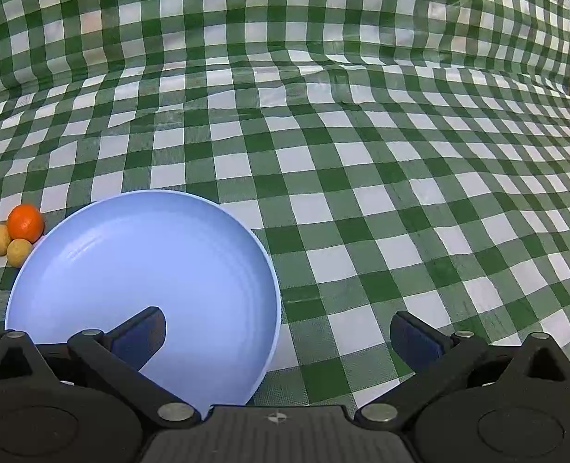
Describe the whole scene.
A large, round, light blue plate or shallow bowl sits on a green and white checkered cloth. A small orange round object and two yellowish-tan ones are at the left edge. Black gripper fingers reach in from the bottom of the view.

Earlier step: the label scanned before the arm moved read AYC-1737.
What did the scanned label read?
AYC-1737

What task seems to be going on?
Unclear, possibly tabletop pick-and-place

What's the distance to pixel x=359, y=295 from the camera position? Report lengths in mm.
249 millimeters.

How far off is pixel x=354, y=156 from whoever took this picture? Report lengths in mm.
341 millimeters.

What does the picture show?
It shows a black gripper over a checkered tablecloth with an empty light blue dish and a few small round objects beside it.

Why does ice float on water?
Ice floats because it is less dense than liquid water.

